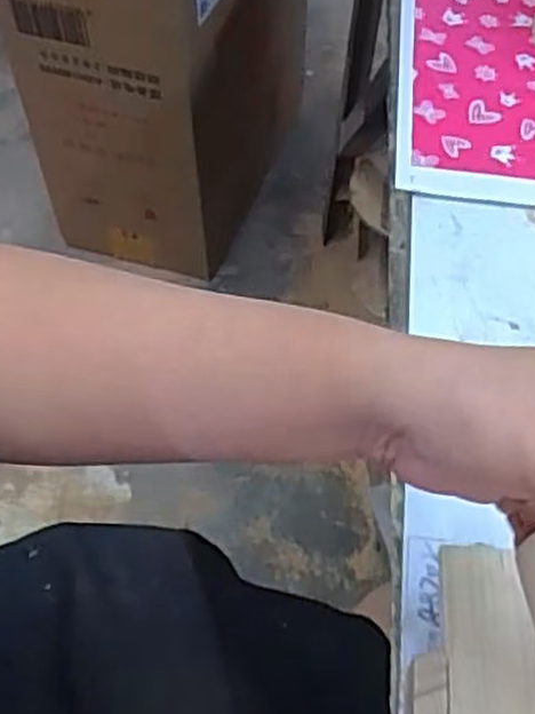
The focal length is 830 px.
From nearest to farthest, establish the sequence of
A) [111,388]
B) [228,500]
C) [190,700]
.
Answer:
[111,388] → [190,700] → [228,500]

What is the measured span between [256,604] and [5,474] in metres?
0.677

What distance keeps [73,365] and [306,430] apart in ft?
0.268

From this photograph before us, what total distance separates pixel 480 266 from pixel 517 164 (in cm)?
8.5

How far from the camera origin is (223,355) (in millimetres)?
277

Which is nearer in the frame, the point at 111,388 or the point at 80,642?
the point at 111,388

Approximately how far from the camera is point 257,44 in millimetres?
1208

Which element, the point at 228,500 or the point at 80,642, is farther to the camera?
the point at 228,500

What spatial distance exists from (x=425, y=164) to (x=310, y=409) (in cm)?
27.5

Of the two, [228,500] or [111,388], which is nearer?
[111,388]

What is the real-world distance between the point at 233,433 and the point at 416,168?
0.888 feet

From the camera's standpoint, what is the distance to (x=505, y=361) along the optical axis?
0.268 m

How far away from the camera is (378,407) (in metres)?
0.266

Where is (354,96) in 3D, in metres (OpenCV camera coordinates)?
(0.114, -0.339, 1.044)

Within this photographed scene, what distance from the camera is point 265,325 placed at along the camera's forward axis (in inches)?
11.12

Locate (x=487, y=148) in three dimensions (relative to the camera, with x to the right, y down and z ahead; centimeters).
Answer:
(14.0, -13.3, 51.0)

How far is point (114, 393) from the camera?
0.286 meters

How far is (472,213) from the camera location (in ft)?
1.589

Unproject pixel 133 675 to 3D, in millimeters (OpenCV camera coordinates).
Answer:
(-65, 154, 433)

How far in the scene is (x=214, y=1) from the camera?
0.971 meters

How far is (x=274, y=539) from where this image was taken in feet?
3.588

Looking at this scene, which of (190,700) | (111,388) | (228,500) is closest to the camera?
(111,388)

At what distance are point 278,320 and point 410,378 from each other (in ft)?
0.166
